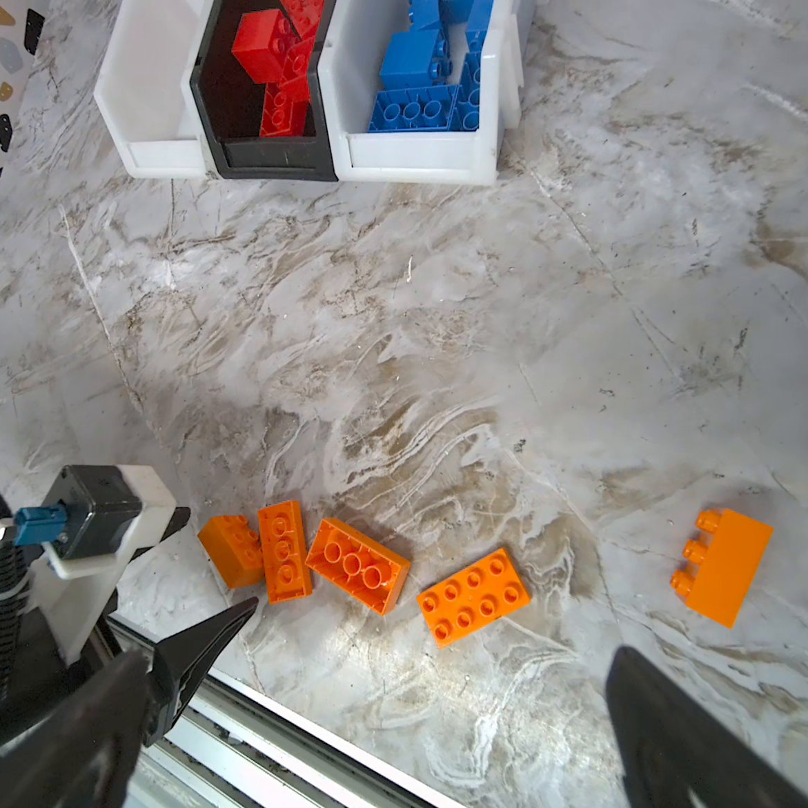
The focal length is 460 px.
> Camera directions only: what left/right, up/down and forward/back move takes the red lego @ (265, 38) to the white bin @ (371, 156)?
Right: 82mm; down: 103mm; back: 34mm.
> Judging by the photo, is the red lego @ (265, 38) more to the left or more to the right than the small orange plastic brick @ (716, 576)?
Left.
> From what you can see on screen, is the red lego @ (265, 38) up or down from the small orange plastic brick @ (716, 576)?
Up.
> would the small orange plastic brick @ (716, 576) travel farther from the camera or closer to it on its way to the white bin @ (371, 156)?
Farther.
